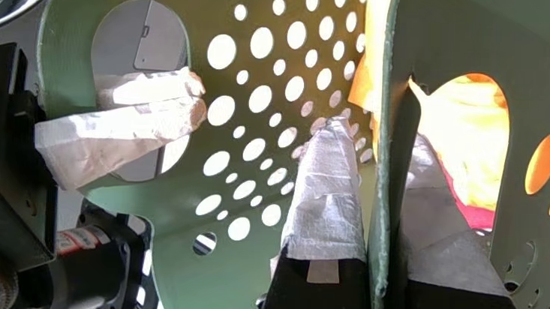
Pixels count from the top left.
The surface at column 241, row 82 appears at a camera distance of 25.9 cm.
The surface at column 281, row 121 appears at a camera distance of 28.3 cm.
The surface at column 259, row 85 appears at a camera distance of 26.6 cm.
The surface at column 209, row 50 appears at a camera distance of 24.2 cm.
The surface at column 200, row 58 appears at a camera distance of 24.2 cm.
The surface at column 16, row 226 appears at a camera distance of 22.1 cm.
